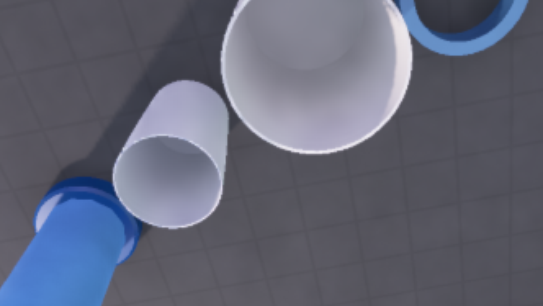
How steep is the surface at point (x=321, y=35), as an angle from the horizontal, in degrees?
0 degrees.
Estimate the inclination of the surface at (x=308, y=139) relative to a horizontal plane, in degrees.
89 degrees.
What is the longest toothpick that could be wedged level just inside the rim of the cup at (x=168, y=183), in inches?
2.7 in.
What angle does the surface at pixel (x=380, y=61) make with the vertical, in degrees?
2 degrees.
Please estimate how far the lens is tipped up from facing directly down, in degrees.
26 degrees.
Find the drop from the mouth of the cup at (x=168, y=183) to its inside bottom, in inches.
4.2 in.
